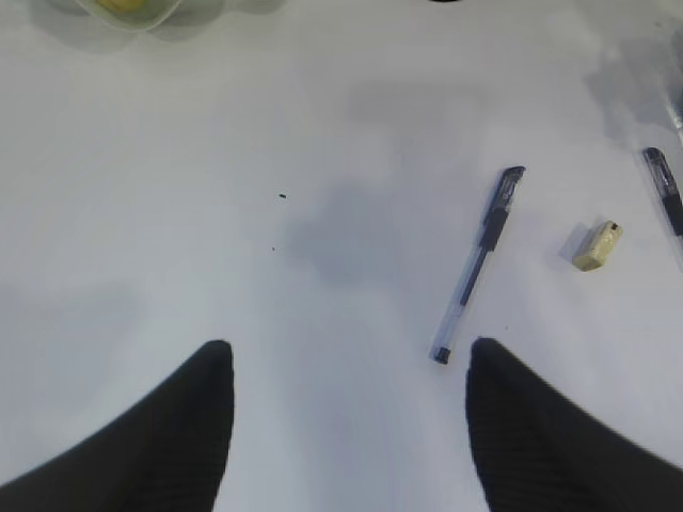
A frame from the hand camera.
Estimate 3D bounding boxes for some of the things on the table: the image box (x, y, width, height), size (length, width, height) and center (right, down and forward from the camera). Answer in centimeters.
small beige block: [572, 221, 51, 50], [3.4, 1.4, 2.1], [17.2, -0.7, 35.9] cm

